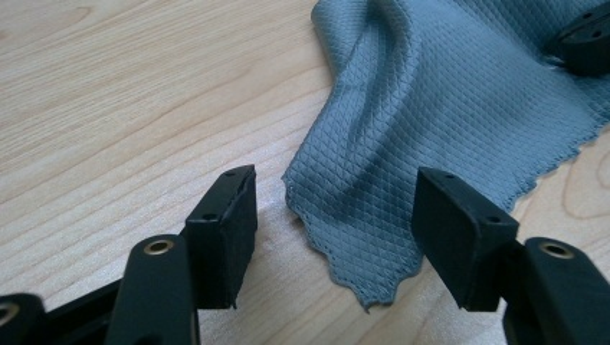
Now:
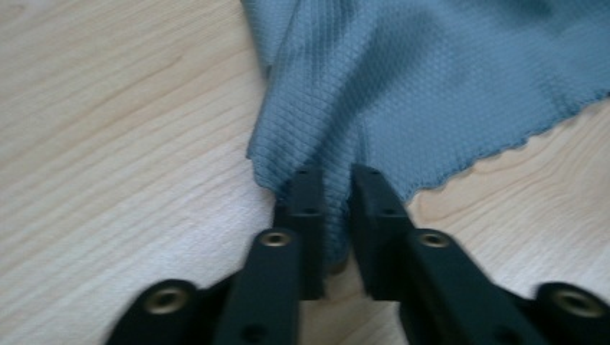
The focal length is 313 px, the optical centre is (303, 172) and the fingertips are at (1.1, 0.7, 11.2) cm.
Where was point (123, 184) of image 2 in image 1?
[191, 199]
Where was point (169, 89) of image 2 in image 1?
[238, 102]
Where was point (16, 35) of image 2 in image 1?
[83, 36]
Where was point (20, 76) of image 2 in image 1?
[85, 78]
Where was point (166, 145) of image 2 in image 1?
[237, 160]
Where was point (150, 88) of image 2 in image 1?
[218, 99]
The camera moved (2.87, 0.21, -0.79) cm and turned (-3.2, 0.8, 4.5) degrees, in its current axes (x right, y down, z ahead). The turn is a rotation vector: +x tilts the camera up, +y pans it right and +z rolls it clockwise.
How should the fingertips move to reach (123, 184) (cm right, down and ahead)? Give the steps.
Same point in image 1: (191, 199)
Lens distortion: small
Without the rotation = (191, 199) rotated by (3.2, -0.8, -4.5) degrees = (188, 190)
Disparity in x = 188 - 123 = 65 px
Pixels from centre = 188 - 303 = -115 px
Depth = (focal length * move right - pixels from centre * move ahead) / disparity = (313 * 2.87 - (-115) * (-0.79)) / 65 = (898.31 - 90.85) / 65 = 807.46 / 65 = 12.4 cm
Right of the camera = (x - centre x) * depth / focal length = (123 - 303) * 12.4 / 313 = -7.1 cm
Down from the camera = (y - centre y) * depth / focal length = (184 - 172) * 12.4 / 313 = 0.5 cm
From the fingertips = (right, down, depth) - fingertips = (-7.1, 0.5, 12.4) - (1.1, 0.7, 11.2) = (-8.2, -0.2, 1.2) cm
Between the fingers? no
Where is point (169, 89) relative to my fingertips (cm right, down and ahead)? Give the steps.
Same point in image 1: (238, 102)
Lens distortion: small
Without the rotation = (238, 102) rotated by (3.2, -0.8, -4.5) degrees = (226, 89)
Disparity in x = 226 - 169 = 57 px
Pixels from centre = 226 - 303 = -77 px
Depth = (focal length * move right - pixels from centre * move ahead) / disparity = (313 * 2.87 - (-77) * (-0.79)) / 57 = (898.31 - 60.83) / 57 = 837.48 / 57 = 14.7 cm
Right of the camera = (x - centre x) * depth / focal length = (169 - 303) * 14.7 / 313 = -6.3 cm
Down from the camera = (y - centre y) * depth / focal length = (89 - 172) * 14.7 / 313 = -3.9 cm
From the fingertips = (right, down, depth) - fingertips = (-6.3, -3.9, 14.7) - (1.1, 0.7, 11.2) = (-7.4, -4.6, 3.5) cm
Between the fingers? no
